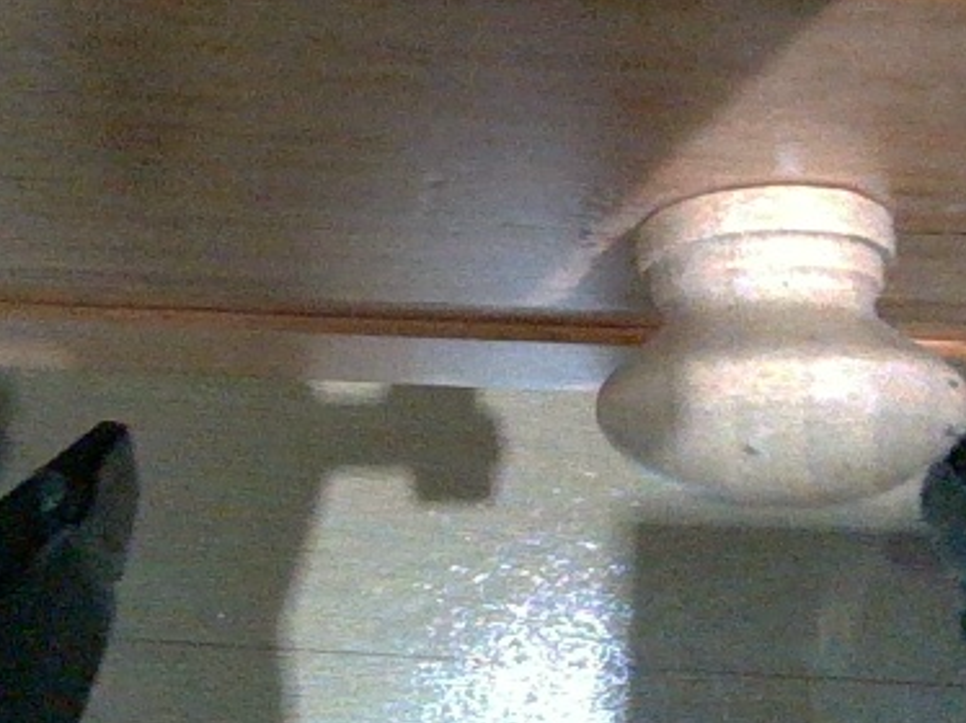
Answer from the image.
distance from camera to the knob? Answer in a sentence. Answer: The scene depth at the knob is 0.081 m.
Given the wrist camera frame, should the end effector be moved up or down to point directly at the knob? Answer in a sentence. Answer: For the fingers to point right at the knob, the wrist-cam view says move up.
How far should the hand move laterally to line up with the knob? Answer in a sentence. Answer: Laterally, the knob lies away from the gripper tips by 0.019 m right.
